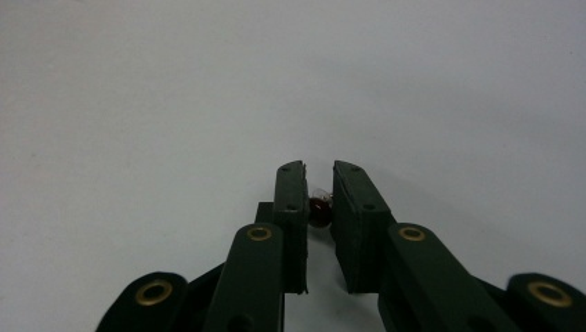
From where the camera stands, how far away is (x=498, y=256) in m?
0.11

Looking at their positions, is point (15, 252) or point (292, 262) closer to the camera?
point (292, 262)

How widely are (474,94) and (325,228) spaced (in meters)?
0.10

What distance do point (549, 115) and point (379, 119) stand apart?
2.97 inches

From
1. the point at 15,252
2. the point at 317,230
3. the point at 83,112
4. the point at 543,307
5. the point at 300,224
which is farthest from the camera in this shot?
the point at 83,112

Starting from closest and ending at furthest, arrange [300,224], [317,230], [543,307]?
1. [543,307]
2. [300,224]
3. [317,230]

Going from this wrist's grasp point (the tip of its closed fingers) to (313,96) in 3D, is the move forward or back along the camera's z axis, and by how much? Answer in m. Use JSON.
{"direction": "forward", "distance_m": 0.032}

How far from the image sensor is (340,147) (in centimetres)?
13.1

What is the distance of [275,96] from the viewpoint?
14.6 cm

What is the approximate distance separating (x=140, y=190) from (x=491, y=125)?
15.5cm

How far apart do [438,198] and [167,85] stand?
0.14 metres

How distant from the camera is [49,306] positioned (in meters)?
0.11

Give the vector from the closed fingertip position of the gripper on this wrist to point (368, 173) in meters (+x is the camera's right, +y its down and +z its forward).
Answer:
(0.023, -0.003, 0.013)

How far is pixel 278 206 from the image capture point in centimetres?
7.5

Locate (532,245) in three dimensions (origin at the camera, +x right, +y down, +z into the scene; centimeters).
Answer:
(8.8, 2.9, 10.9)

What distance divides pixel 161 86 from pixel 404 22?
13.4 cm

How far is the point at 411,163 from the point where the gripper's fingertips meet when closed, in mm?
44

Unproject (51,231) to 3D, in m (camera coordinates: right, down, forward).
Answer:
(-0.097, 0.027, 0.120)

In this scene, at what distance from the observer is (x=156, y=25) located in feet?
0.57

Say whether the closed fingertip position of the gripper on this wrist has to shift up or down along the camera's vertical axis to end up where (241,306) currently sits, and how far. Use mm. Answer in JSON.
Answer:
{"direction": "down", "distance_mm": 16}

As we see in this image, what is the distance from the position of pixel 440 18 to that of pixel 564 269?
132 mm

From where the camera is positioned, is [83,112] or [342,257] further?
[83,112]

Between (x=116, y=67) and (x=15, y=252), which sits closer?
(x=15, y=252)

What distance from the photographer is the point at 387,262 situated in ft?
0.23

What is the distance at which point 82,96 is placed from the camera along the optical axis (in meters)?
0.15

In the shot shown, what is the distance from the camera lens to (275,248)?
0.208ft

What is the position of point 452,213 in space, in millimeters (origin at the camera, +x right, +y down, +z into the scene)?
(62, 19, 116)
